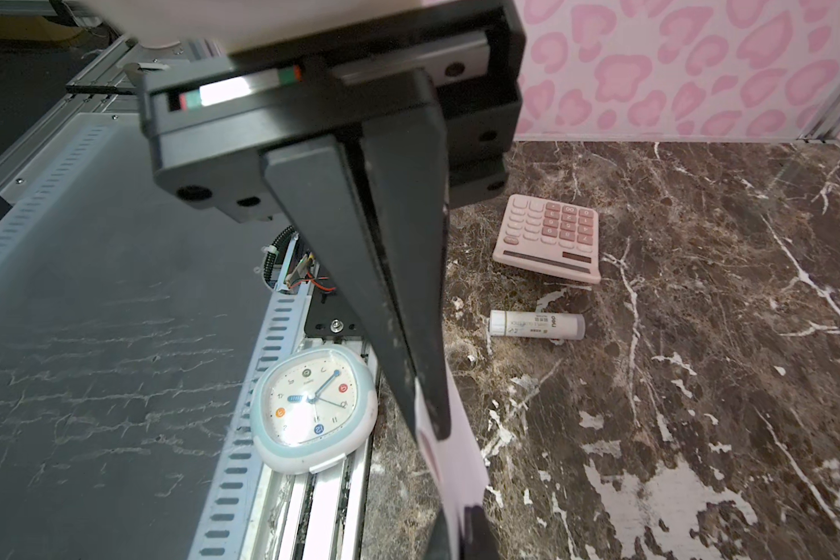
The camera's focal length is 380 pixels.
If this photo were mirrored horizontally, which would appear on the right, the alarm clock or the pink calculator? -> the alarm clock
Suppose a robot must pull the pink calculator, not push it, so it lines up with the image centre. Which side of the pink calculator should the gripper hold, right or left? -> left
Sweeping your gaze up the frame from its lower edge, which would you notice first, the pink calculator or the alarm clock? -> the alarm clock
